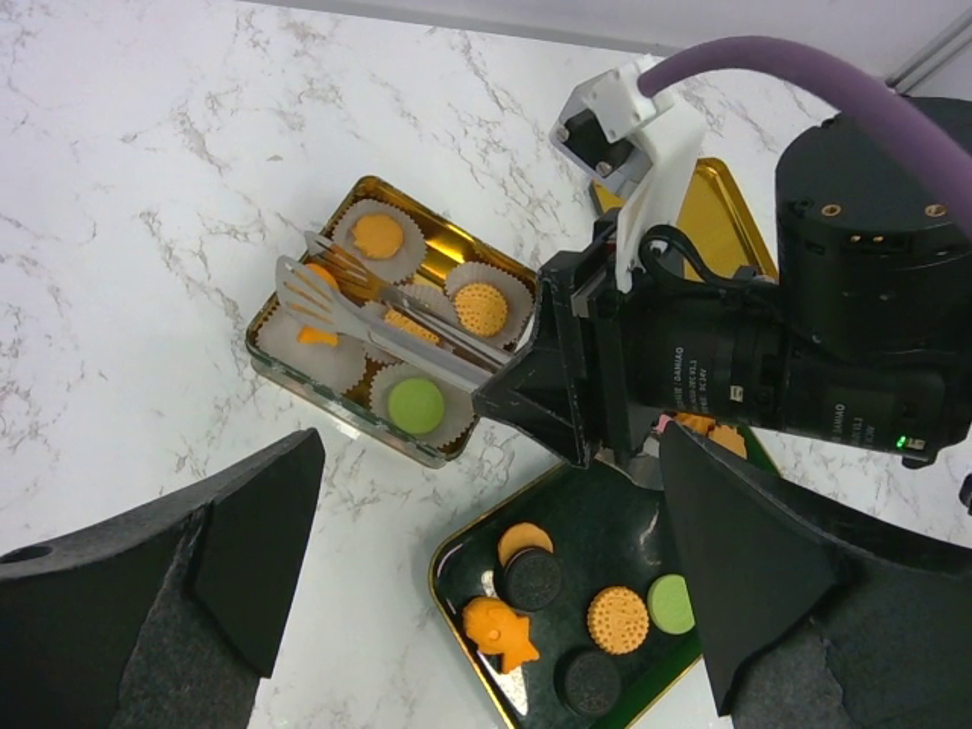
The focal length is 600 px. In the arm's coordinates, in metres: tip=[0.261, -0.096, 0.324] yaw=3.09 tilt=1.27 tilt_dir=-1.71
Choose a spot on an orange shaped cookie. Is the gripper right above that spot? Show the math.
Orange shaped cookie: at (497, 631)
Going straight down, the gripper lands at: (370, 546)
Offset right in the image ~ 0.090 m
Offset up in the image ~ -0.056 m
Image right, in the arm's axes = (cos(yaw), sin(yaw)) = (cos(3.09), sin(3.09)) = (-0.999, 0.052)
Image up, in the arm's axes = (-sin(yaw), cos(yaw)) = (-0.052, -0.999)
Move = offset right * image right + offset up * image up = 0.090 * (-0.999, 0.052) + (-0.056) * (-0.052, -0.999) = (-0.087, 0.061) m
Goal = tip + move = (0.261, -0.096) + (-0.087, 0.061) = (0.174, -0.035) m
Distance to move = sqrt((-0.087)**2 + 0.061**2) = 0.106 m
Lined up (within 0.02 m)? 0.106 >= 0.02, so no
